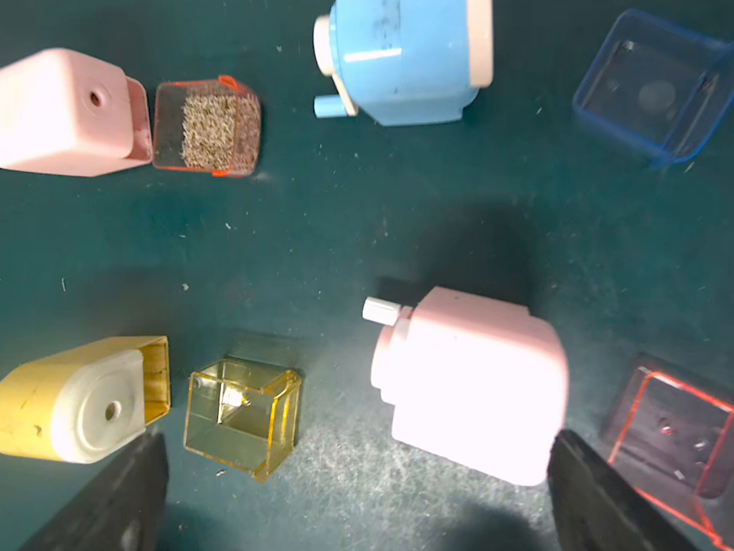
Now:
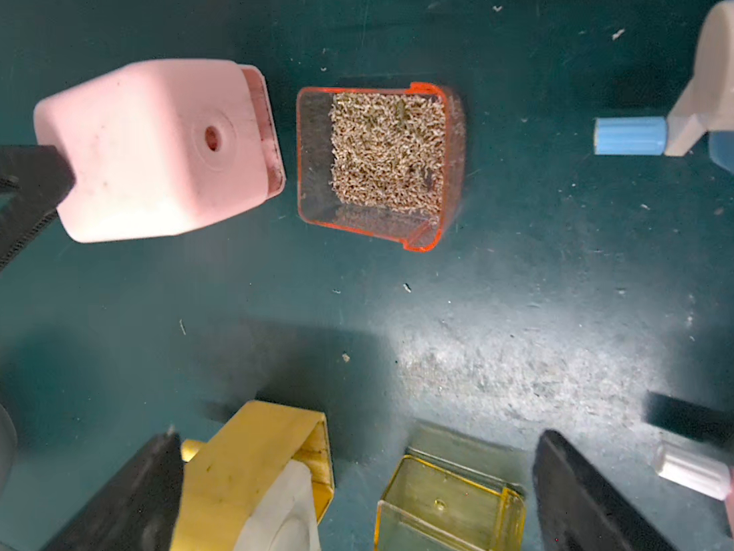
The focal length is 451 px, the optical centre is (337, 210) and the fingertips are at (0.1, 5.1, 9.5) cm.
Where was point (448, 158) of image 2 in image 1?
[250, 130]
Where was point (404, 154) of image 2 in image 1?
[225, 131]
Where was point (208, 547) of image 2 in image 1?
[47, 385]
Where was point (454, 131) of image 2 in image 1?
[254, 115]
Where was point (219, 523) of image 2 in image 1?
[57, 369]
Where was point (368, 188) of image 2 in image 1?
[204, 155]
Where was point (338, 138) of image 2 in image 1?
[187, 123]
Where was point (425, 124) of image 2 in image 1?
[238, 112]
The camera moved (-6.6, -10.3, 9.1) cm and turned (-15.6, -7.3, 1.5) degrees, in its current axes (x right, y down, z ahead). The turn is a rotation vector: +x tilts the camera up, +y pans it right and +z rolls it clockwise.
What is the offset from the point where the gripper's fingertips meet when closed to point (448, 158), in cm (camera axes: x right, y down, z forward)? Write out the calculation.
In image 1: (250, 130)
Lens distortion: small
Corrected for the turn = (250, 130) rotated by (15.6, 7.3, -1.5) degrees = (300, -2)
Parallax in y = -2 - 158 = -160 px
Pixels from centre = -2 - 210 = -212 px
Depth = (focal length * move down - pixels from centre * move ahead) / parallax = (451 * (-10.3) - (-212) * 9.1) / (-160) = (-4645.3 - (-1929.2)) / (-160) = -2716.1 / (-160) = 17.0 cm
Right of the camera: about 4.2 cm
Down from the camera: about -1.8 cm
Offset = (right, down, depth) - fingertips = (4.2, -1.8, 17.0) - (0.1, 5.1, 9.5) = (4.1, -6.9, 7.5) cm
Between the fingers? no
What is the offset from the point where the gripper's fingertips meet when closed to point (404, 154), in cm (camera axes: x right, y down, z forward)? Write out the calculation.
In image 1: (225, 131)
Lens distortion: small
Corrected for the turn = (225, 131) rotated by (15.6, 7.3, -1.5) degrees = (274, 1)
Parallax in y = 1 - 154 = -153 px
Pixels from centre = 1 - 210 = -209 px
Depth = (focal length * move down - pixels from centre * move ahead) / parallax = (451 * (-10.3) - (-209) * 9.1) / (-153) = (-4645.3 - (-1901.9)) / (-153) = -2743.4 / (-153) = 17.9 cm
Right of the camera = (x - centre x) * depth / focal length = (404 - 337) * 17.9 / 451 = 2.7 cm
Down from the camera = (y - centre y) * depth / focal length = (154 - 210) * 17.9 / 451 = -2.2 cm
Offset = (right, down, depth) - fingertips = (2.7, -2.2, 17.9) - (0.1, 5.1, 9.5) = (2.6, -7.3, 8.4) cm
Between the fingers? no
